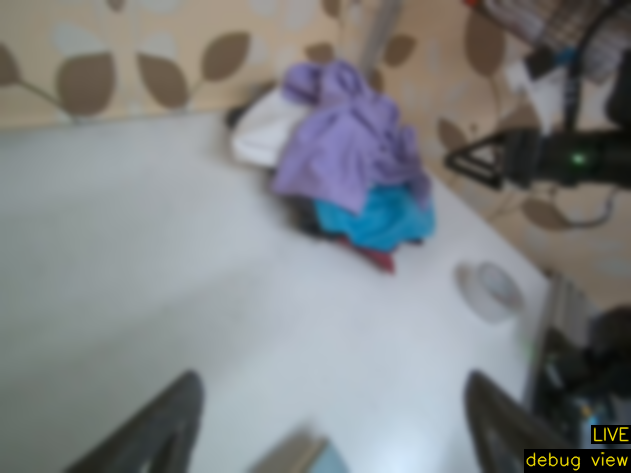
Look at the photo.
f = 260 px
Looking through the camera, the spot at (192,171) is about 43.6 centimetres away.
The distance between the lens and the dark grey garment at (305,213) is 41.1 centimetres.
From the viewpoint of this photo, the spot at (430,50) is 65.2 centimetres away.
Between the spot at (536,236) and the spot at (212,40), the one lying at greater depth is the spot at (536,236).
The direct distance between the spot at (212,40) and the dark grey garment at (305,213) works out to 34.2 centimetres.
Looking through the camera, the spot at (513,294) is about 44.8 centimetres away.
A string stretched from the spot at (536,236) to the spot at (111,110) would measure 93.4 centimetres.
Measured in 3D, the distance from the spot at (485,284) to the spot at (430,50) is 56.7 centimetres.
